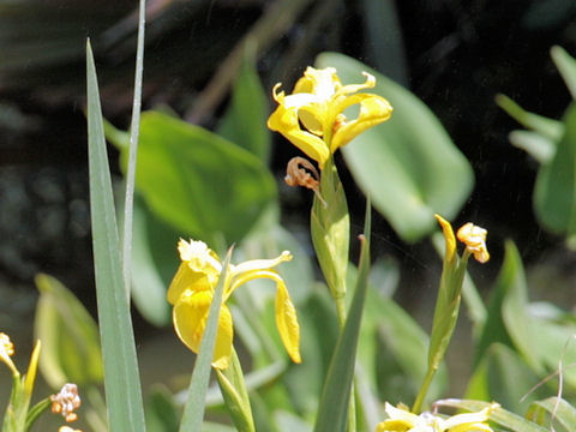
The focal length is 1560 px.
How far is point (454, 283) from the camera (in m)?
1.043
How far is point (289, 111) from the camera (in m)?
1.039
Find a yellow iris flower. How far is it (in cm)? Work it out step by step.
Pixel: (202, 293)
Opposite edges: (172, 281), (299, 325)
Apparent span = √((299 − 172)² + (325 − 281)²) = 134 px
Actual span ≈ 8.7 cm
Distance = focal length × actual span ÷ apparent span = 1560 × 8.7 ÷ 134 = 101.3 cm
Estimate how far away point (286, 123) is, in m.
1.040
